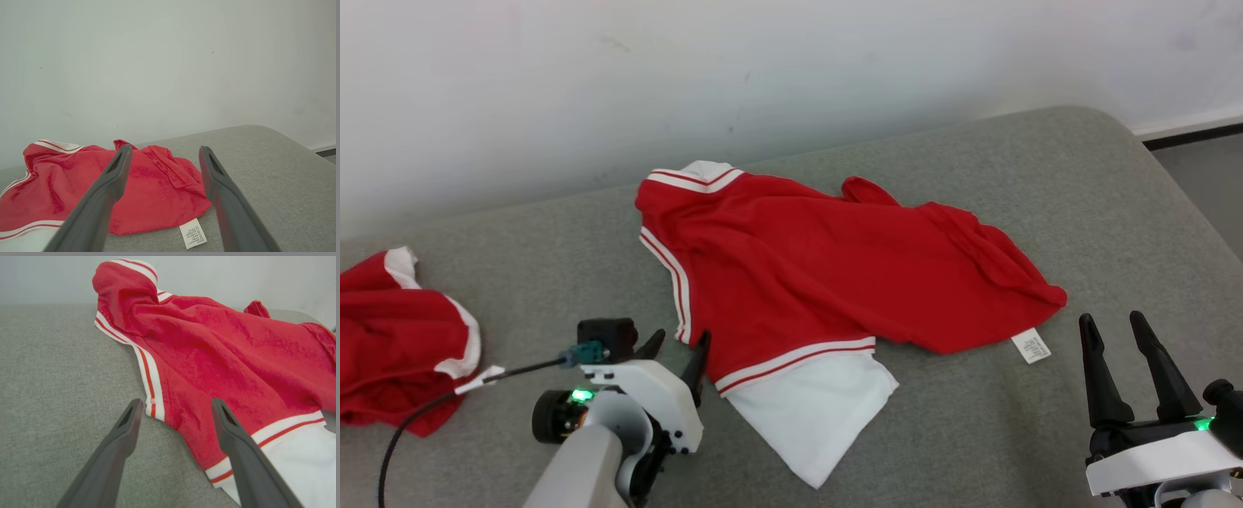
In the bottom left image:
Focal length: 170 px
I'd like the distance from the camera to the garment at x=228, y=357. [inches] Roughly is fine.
In this image, the depth of the garment at x=228, y=357 is roughly 7 in.
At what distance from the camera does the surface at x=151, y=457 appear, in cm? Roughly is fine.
Relative to the camera, the surface at x=151, y=457 sits at a depth of 13 cm.
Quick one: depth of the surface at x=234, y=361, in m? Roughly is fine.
The estimated depth of the surface at x=234, y=361 from the camera is 0.18 m.
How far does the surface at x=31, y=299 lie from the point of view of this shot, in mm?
From the lens, the surface at x=31, y=299 is about 378 mm away.
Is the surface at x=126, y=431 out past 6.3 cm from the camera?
yep
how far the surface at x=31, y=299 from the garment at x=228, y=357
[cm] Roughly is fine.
Straight-line distance, the surface at x=31, y=299 to the garment at x=228, y=357: 44 cm.
